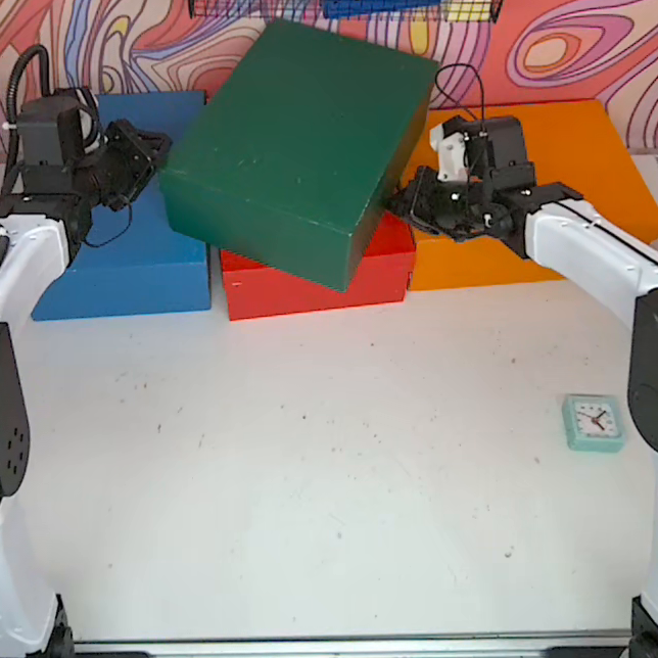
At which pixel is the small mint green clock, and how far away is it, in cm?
(594, 428), 91.1 cm
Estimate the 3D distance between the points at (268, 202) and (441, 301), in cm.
33.3
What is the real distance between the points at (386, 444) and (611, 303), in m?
0.38
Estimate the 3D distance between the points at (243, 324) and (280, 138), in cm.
28.0
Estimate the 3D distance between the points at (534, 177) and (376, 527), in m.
0.43
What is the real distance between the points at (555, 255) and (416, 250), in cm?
29.7
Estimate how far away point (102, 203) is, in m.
0.82
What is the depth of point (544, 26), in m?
1.09
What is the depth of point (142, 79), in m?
1.16
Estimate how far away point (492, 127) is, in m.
0.79
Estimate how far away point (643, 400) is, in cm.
58.5
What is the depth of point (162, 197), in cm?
93.1
